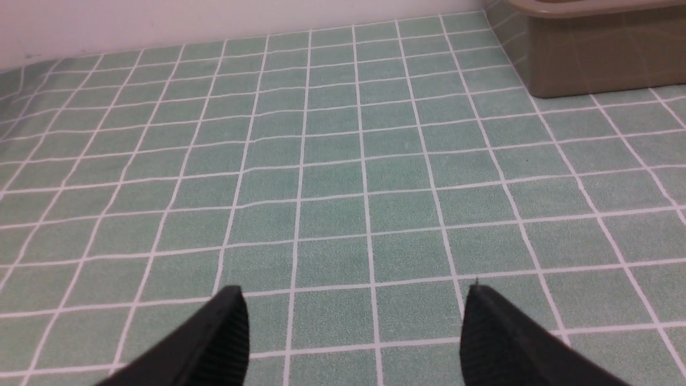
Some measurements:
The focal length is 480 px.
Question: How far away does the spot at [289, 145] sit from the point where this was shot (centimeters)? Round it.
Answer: approximately 39 cm

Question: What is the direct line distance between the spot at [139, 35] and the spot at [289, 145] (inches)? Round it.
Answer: approximately 11 in

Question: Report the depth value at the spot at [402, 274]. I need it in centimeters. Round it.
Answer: approximately 29 cm

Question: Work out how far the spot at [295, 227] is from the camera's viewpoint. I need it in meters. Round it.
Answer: approximately 0.32 m

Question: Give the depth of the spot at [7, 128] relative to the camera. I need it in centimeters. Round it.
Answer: approximately 45 cm

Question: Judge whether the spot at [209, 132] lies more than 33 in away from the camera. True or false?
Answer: false

